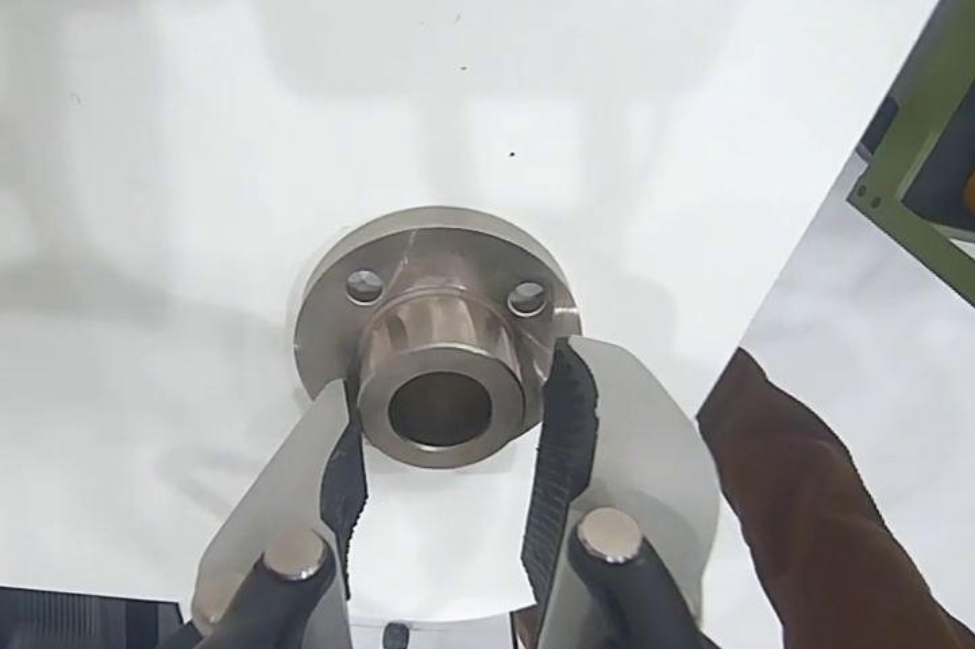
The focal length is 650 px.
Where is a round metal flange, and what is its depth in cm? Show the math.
Position in the image: (440, 315)
Edge pixels: (380, 449), (485, 213)
Size in pixels = sqrt((485 - 380)^2 + (449 - 213)^2) = 258 px
Real size: about 4.4 cm
Distance from the camera = focal length * real size / size in pixels = 650 * 4.4 / 258 = 11.1 cm
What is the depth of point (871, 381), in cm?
96.3
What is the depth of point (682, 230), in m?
0.118
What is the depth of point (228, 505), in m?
0.163
